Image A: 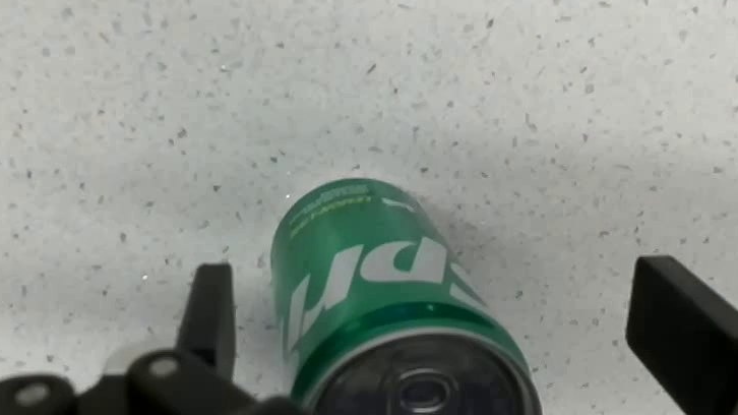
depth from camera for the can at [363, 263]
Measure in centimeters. 18.3
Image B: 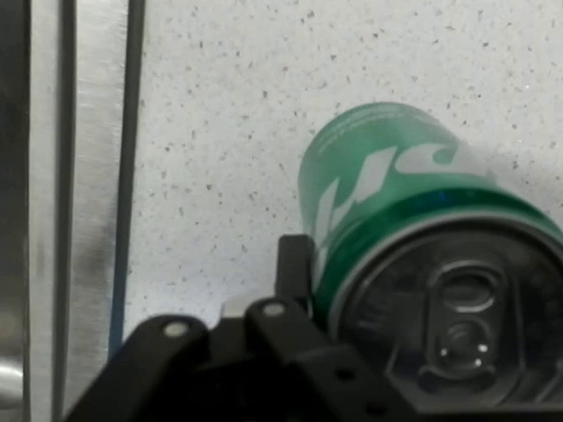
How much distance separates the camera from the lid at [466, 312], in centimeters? 12.4
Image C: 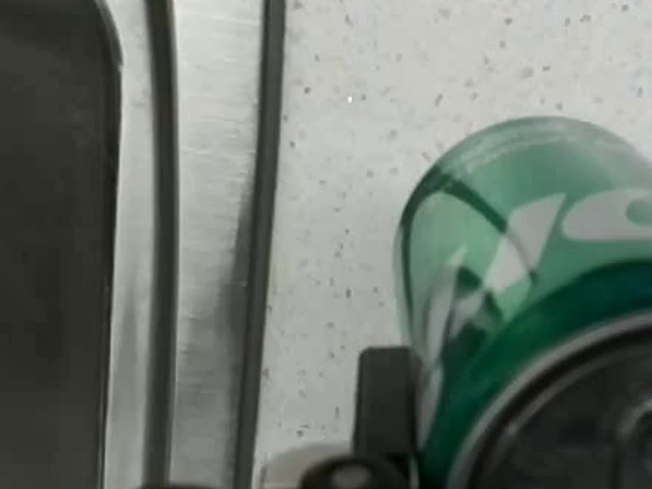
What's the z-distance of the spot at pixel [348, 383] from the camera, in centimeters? 35.3
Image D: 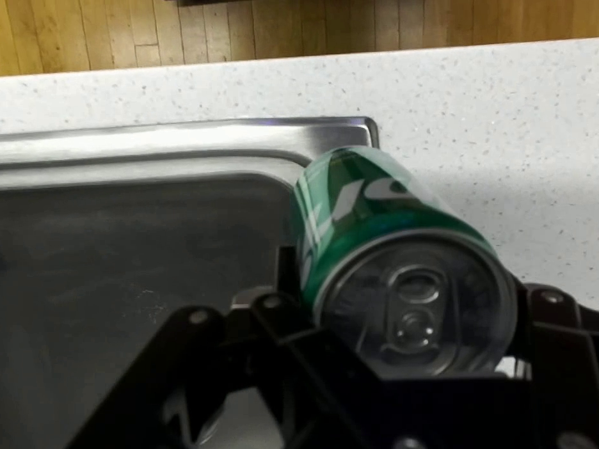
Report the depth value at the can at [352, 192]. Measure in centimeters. 15.1
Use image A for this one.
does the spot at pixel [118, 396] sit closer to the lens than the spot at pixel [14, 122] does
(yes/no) Yes.
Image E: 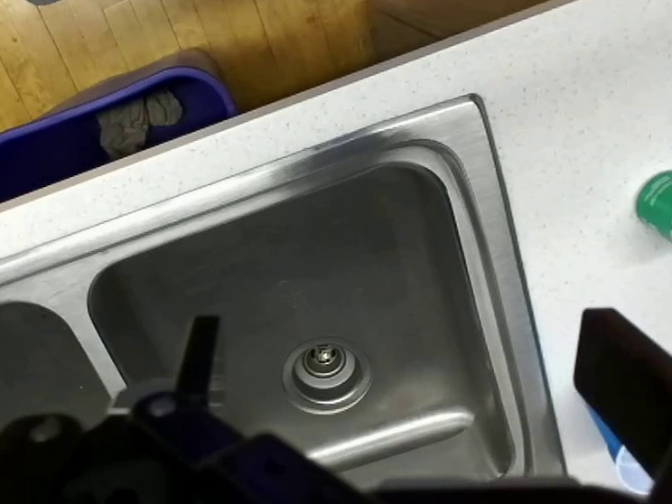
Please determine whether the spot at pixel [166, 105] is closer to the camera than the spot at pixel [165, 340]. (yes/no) No.
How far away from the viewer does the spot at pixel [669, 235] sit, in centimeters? 59.9
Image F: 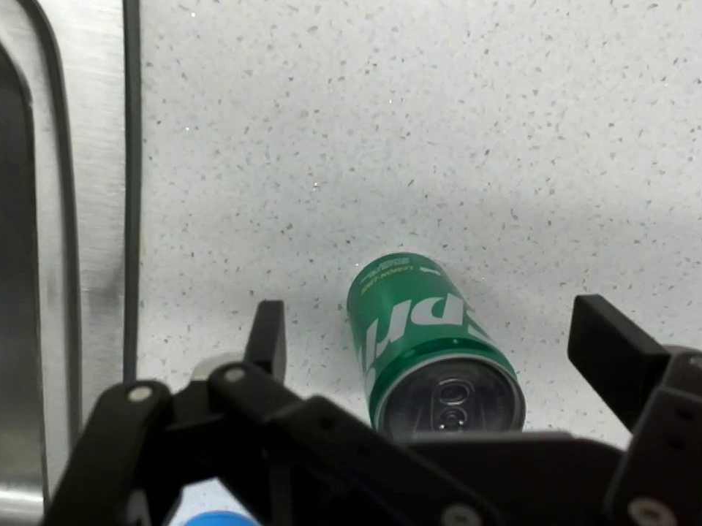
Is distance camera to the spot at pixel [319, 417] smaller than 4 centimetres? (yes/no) No.
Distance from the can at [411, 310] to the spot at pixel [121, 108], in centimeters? 15.0
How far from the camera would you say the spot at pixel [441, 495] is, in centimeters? 7.5
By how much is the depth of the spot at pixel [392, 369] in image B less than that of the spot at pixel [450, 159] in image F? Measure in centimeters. 13.5
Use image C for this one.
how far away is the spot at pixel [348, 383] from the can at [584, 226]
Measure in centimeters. 21.6
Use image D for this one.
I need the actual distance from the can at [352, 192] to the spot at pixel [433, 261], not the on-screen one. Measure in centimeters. 3.8
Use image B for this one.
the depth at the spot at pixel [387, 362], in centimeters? 12.6
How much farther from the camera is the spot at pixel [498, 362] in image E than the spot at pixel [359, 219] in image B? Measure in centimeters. 54.5
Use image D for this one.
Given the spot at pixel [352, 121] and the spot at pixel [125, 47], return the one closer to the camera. spot at pixel [352, 121]
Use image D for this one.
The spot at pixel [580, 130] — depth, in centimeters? 33.7
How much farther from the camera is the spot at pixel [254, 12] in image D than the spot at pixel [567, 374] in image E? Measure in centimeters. 46.5
